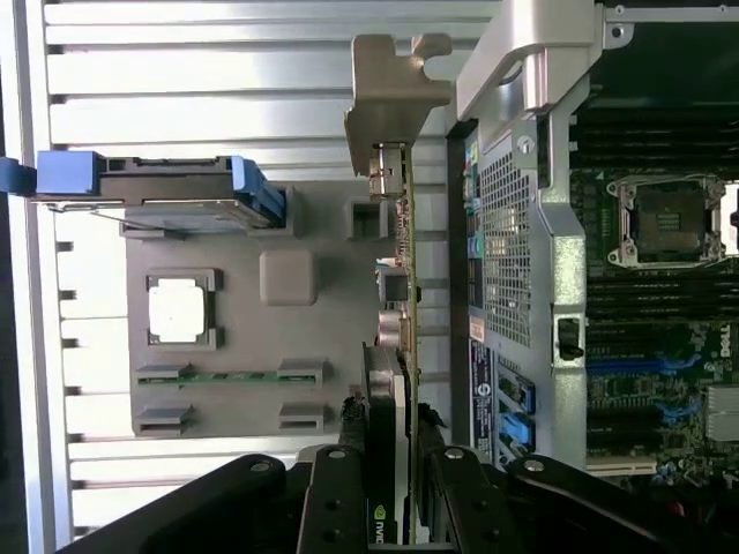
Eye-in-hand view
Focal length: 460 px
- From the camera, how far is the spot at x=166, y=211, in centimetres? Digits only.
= 24.8
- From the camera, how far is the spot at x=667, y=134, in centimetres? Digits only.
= 36.4
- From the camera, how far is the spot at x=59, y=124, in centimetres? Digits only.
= 37.2
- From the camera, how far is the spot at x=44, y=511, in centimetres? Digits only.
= 38.0
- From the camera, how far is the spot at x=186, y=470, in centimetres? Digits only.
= 38.4
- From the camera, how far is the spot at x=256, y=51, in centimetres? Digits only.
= 37.2
